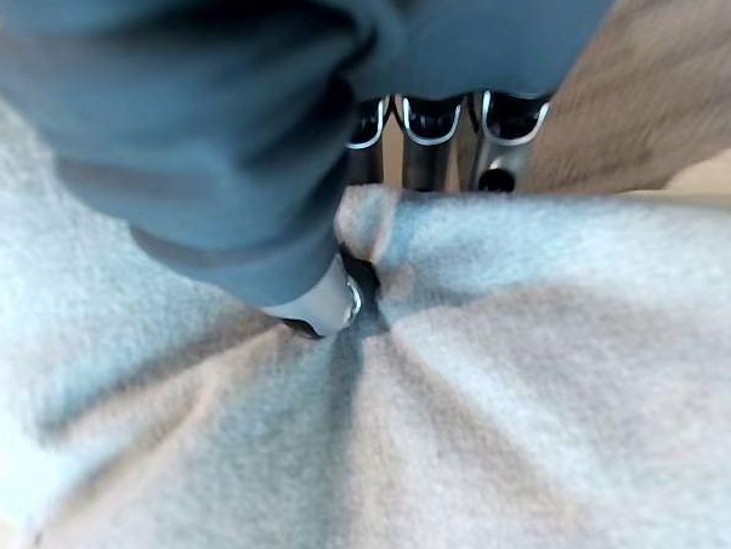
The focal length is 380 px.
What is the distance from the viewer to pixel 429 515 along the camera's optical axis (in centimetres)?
7.9

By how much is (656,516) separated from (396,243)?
0.266 ft

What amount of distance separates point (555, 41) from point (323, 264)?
0.185 feet

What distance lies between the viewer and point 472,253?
9.2cm

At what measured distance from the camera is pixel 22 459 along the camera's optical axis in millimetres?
86

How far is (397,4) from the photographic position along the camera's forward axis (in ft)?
0.165

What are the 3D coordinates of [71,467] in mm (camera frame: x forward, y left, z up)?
(85, 70, -46)

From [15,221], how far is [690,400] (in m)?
0.158

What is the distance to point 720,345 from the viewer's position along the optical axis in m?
0.091

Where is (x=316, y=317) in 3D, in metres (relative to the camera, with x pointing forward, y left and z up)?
(0.088, 0.011, -0.010)

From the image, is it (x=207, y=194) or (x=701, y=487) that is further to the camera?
(x=701, y=487)

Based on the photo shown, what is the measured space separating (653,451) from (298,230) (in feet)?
0.299

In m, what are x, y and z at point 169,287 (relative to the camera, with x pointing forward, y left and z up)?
(0.088, 0.046, -0.003)

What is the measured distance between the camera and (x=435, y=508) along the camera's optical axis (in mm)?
80

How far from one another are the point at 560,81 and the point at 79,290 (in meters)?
0.112

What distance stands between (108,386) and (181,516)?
1.32 inches

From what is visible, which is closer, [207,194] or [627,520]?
[207,194]

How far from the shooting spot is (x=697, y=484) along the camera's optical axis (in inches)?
3.26

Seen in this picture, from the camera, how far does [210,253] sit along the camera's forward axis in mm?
64

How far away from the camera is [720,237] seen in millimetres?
94

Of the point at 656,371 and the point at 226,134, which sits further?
the point at 656,371
